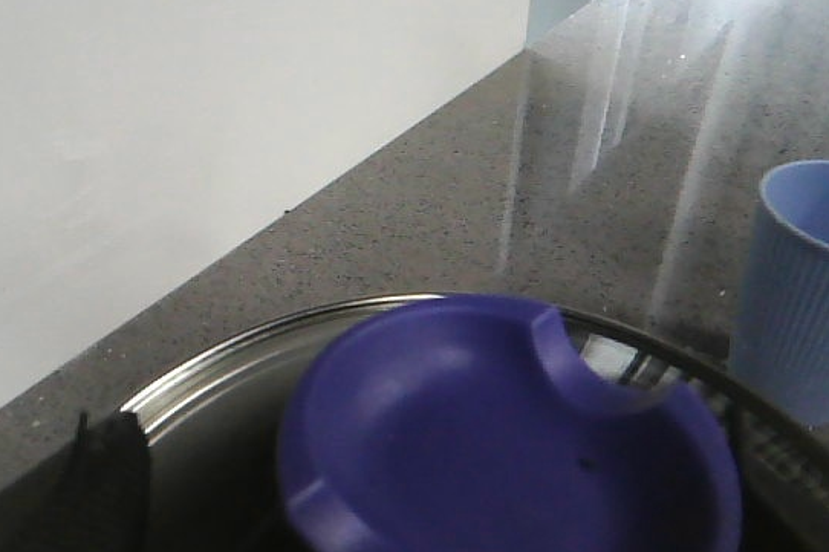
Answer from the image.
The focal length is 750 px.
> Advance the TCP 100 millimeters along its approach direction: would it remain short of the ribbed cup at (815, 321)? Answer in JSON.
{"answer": true}
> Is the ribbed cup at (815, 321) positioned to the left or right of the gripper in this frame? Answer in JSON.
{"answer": "right"}
